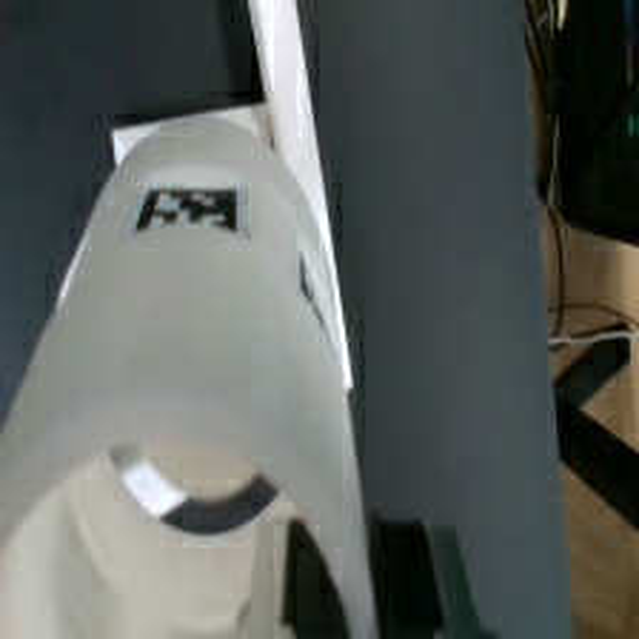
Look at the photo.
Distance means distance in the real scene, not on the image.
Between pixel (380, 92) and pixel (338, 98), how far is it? It comes to 0.029 m.
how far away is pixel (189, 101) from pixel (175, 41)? My estimate is 0.020 m.
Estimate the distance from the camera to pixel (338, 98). Around 0.287 m.
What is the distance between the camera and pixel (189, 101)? Pixel (189, 101) sits about 0.263 m away.
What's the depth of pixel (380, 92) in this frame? Close to 0.293 m.
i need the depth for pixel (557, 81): It's about 1.177 m away.
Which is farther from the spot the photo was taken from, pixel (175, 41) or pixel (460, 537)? Pixel (460, 537) is farther.
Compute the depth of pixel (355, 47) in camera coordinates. I'd say 0.286 m.
